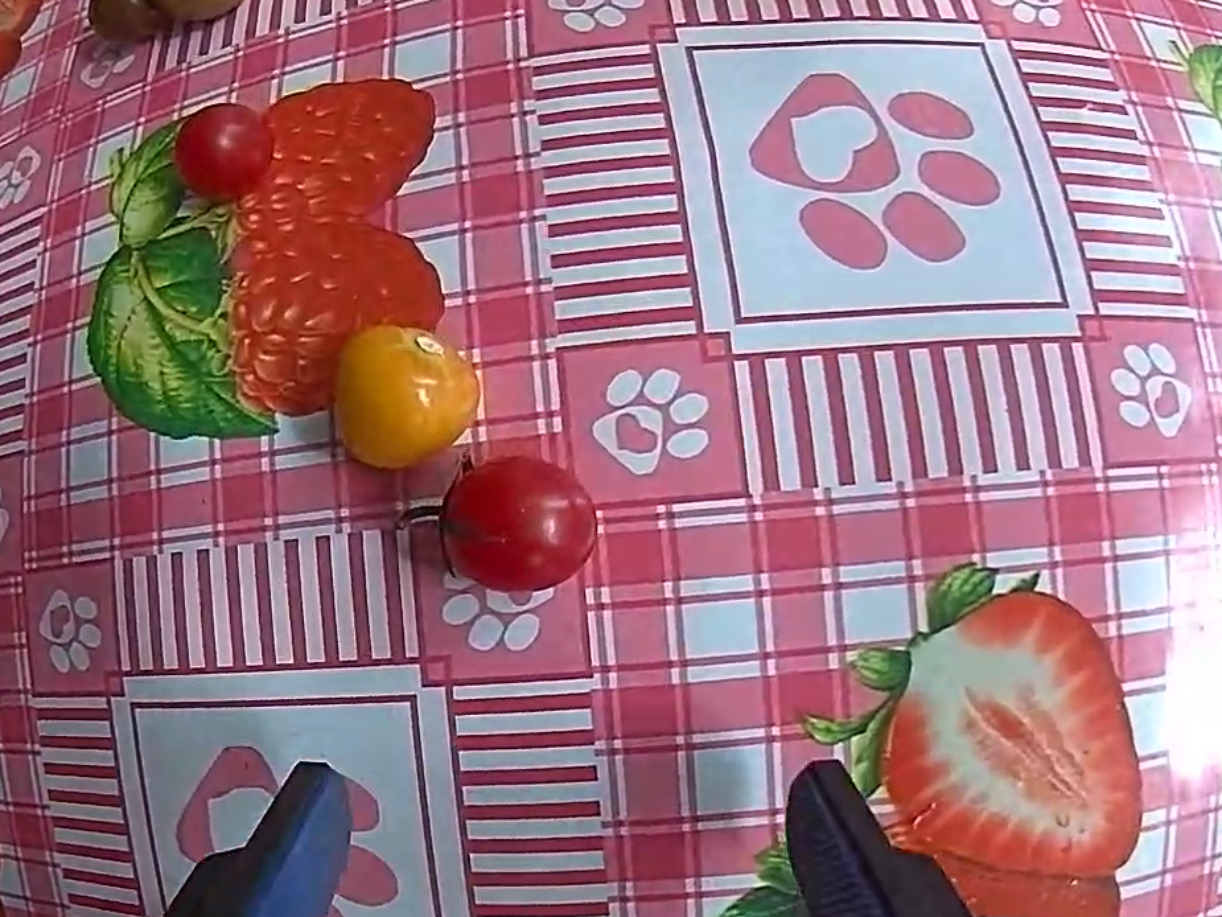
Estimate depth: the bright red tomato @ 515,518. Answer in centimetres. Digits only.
12.3
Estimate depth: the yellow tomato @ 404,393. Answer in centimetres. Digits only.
12.5
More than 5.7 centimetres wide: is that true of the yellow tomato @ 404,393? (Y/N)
N
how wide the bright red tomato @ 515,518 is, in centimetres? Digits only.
2.4
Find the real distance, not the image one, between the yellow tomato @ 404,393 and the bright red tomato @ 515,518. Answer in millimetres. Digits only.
27
